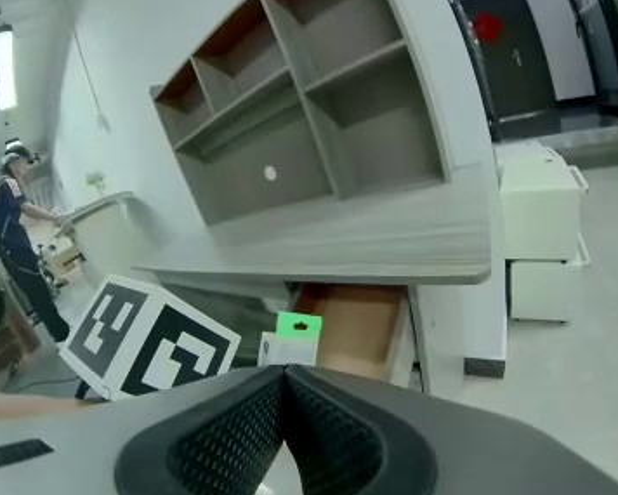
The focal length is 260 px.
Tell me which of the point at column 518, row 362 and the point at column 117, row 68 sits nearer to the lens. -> the point at column 518, row 362
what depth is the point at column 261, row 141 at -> approximately 78.0 cm
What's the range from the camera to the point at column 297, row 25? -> approximately 51.6 cm
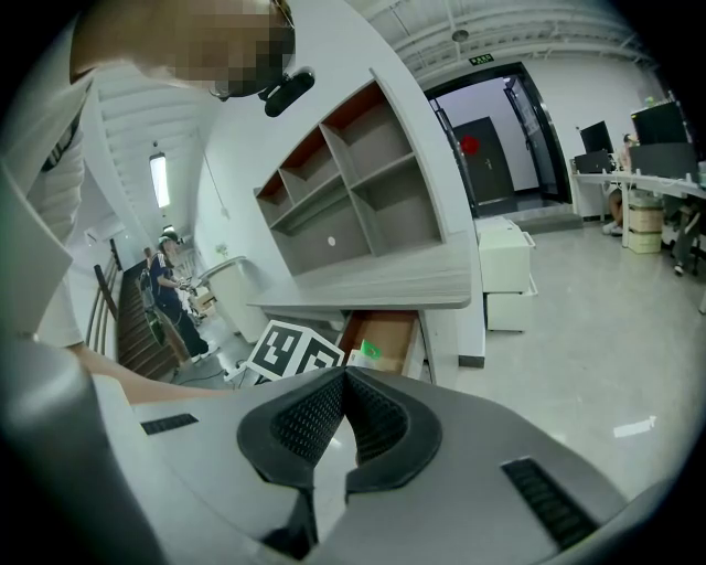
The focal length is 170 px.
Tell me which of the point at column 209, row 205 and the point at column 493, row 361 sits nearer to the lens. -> the point at column 493, row 361
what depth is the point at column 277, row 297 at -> approximately 65.6 cm
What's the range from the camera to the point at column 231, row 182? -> approximately 108.4 cm
